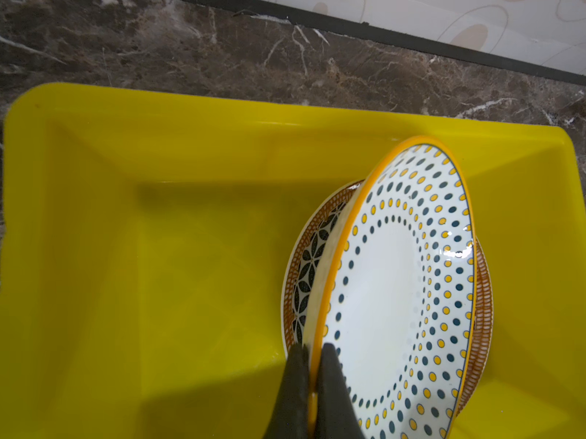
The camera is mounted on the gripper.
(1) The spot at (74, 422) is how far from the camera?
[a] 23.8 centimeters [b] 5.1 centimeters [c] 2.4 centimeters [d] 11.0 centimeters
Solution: d
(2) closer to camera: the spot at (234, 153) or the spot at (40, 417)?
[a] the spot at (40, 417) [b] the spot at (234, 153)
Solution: a
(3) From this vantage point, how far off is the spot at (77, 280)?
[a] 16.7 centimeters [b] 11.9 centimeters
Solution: b
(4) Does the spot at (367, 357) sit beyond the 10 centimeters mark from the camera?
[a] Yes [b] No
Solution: a
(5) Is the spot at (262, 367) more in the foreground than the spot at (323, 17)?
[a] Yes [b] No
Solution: a
